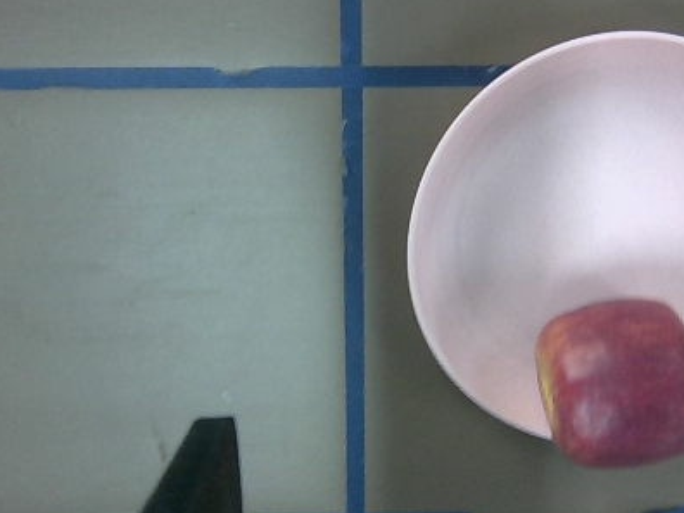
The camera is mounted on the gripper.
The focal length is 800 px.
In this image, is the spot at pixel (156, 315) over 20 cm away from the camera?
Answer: Yes.
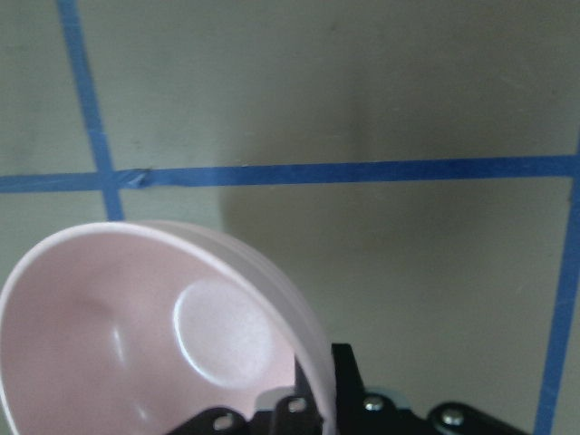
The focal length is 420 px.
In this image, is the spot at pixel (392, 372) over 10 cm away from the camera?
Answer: Yes.
